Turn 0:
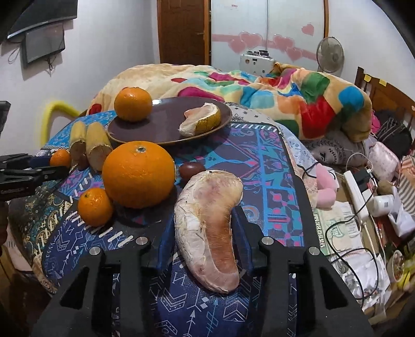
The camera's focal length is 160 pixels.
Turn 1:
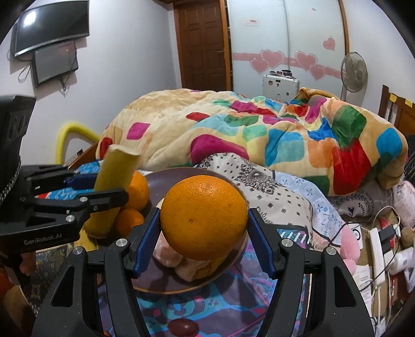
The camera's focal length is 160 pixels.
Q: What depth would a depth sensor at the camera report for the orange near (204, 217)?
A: ~94 mm
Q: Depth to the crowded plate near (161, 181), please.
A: ~248 mm
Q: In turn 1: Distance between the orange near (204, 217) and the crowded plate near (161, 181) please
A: ~168 mm
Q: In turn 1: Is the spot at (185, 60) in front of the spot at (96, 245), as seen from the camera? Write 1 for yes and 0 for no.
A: 0
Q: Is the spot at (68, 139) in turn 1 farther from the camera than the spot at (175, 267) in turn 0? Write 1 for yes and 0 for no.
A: 1
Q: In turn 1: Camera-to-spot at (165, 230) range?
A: ~101 mm
